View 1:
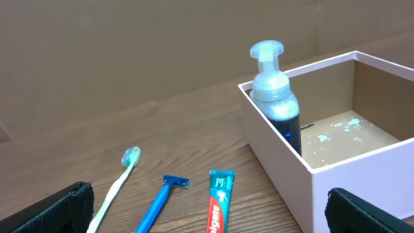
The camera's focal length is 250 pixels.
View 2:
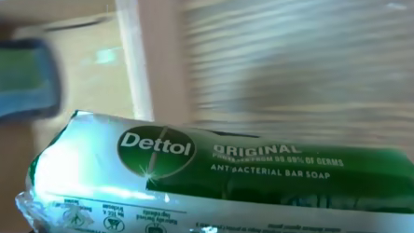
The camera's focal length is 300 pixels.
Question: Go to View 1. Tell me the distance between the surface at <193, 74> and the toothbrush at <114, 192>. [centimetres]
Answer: 33.7 cm

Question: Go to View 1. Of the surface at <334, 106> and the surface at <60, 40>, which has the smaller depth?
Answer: the surface at <334, 106>

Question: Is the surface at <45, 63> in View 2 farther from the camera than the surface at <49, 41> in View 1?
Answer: no

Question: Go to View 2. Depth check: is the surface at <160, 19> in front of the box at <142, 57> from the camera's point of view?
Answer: no

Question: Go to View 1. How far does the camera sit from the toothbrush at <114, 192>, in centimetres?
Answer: 36.2 cm

